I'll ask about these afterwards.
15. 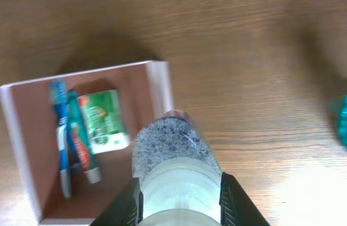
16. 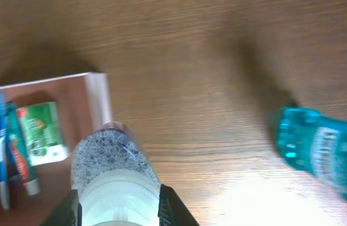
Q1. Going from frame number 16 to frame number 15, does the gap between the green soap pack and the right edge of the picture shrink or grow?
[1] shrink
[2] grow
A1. [1] shrink

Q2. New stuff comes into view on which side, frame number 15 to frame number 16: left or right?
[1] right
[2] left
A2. [1] right

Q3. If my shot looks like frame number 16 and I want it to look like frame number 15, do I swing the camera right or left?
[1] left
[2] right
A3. [1] left

